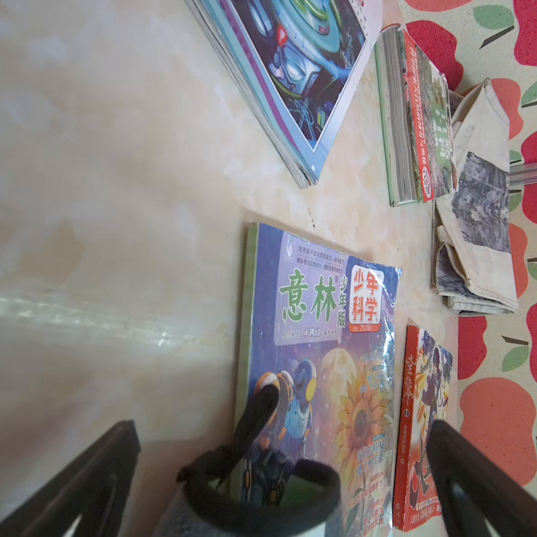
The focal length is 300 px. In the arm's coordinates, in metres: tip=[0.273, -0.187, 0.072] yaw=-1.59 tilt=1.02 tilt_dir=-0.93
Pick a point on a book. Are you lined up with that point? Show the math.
Book: pixel (319, 297)
Going straight down, the gripper lands at: (175, 393)
Error right in the picture ≈ 0.102 m
Error up in the picture ≈ 0.038 m
Picture right, in the arm's axes = (cos(yaw), sin(yaw)) = (cos(-1.59), sin(-1.59)) = (-0.019, -1.000)
Picture up, in the arm's axes = (-sin(yaw), cos(yaw)) = (1.000, -0.019)
Move = error right × picture right + error up × picture up = 0.102 × (-0.019, -1.000) + 0.038 × (1.000, -0.019) = (0.036, -0.103) m
Goal = tip + move = (0.273, -0.187) + (0.036, -0.103) = (0.309, -0.290) m
Distance to move = √(0.036² + (-0.103)²) = 0.109 m
Lined up (within 0.02 m)? 0.109 ≥ 0.02, so no
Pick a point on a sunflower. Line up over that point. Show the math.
Sunflower: pixel (364, 415)
Going straight down, the gripper lands at: (175, 393)
Error right in the picture ≈ 0.166 m
Error up in the picture ≈ -0.055 m
Picture right, in the arm's axes = (cos(yaw), sin(yaw)) = (cos(-1.59), sin(-1.59)) = (-0.019, -1.000)
Picture up, in the arm's axes = (-sin(yaw), cos(yaw)) = (1.000, -0.019)
Move = error right × picture right + error up × picture up = 0.166 × (-0.019, -1.000) + (-0.055) × (1.000, -0.019) = (-0.058, -0.165) m
Goal = tip + move = (0.273, -0.187) + (-0.058, -0.165) = (0.215, -0.352) m
Distance to move = √((-0.058)² + (-0.165)²) = 0.175 m
Lined up before the move (within 0.02 m)? 0.175 ≥ 0.02, so no
